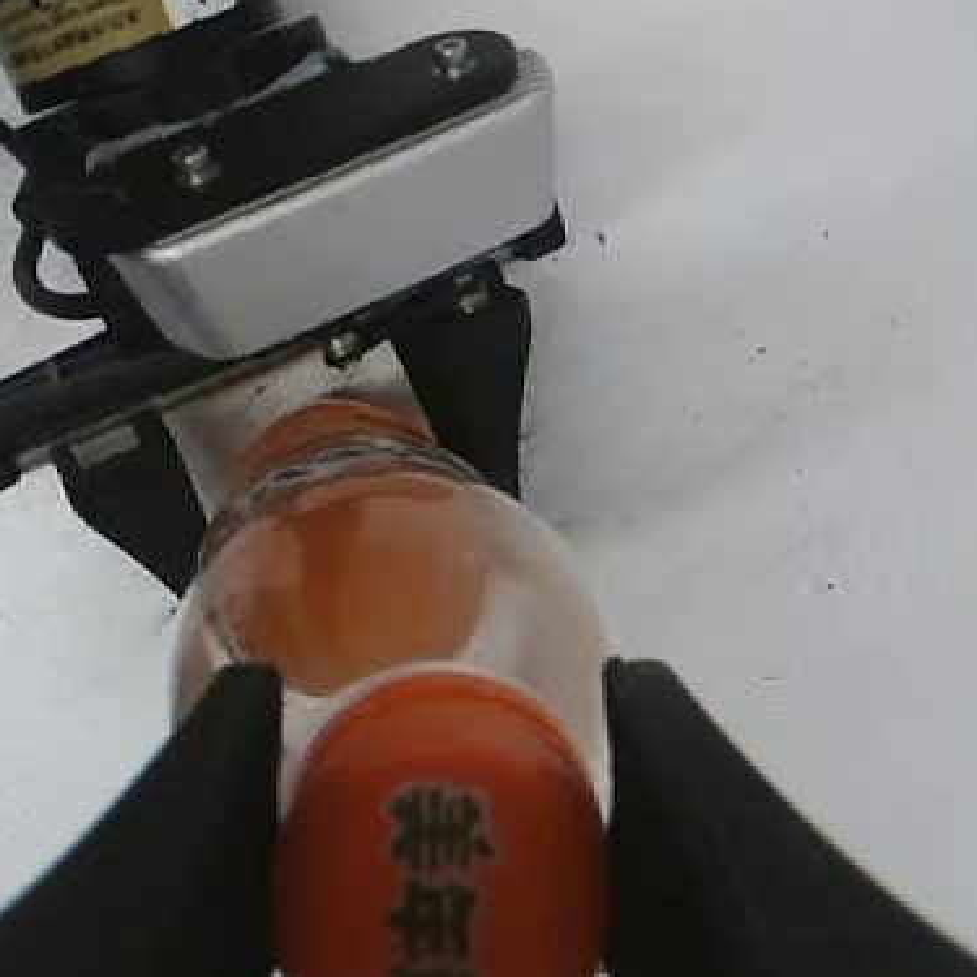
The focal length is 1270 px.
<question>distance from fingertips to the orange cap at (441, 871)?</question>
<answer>0.018 meters</answer>
